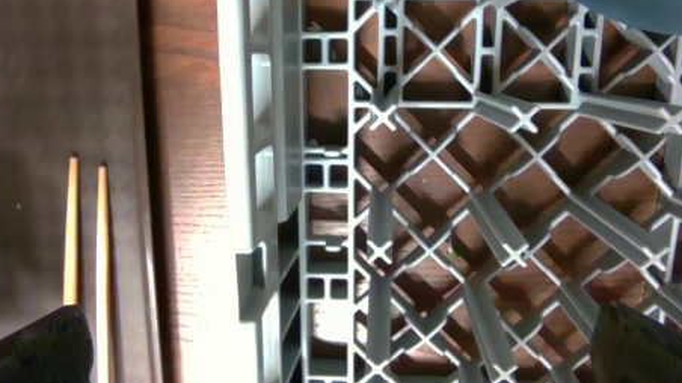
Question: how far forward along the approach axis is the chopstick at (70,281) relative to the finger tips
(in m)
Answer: 0.177

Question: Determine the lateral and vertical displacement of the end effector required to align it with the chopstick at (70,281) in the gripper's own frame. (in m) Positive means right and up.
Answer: [-0.176, -0.123]

